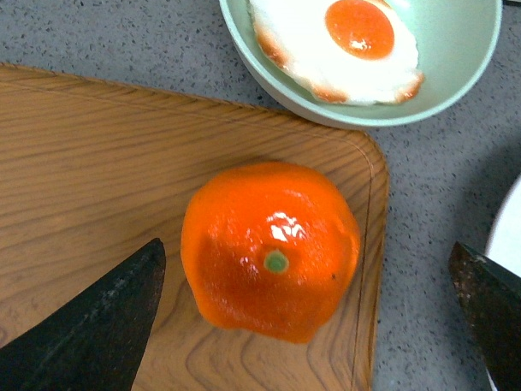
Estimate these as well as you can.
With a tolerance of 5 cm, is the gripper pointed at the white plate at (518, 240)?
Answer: no
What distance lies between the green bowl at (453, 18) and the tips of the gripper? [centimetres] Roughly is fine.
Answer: 16 cm
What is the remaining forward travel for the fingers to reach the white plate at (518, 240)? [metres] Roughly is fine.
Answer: 0.06 m
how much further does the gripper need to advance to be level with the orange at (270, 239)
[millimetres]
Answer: 16 mm
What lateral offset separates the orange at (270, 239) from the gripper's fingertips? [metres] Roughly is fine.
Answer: 0.01 m to the left
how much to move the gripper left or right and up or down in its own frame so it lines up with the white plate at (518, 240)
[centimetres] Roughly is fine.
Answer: 12 cm to the right, 5 cm down
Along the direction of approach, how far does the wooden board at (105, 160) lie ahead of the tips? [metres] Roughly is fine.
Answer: 0.08 m
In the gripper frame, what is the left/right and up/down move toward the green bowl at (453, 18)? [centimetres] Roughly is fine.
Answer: 9 cm to the right, 6 cm up
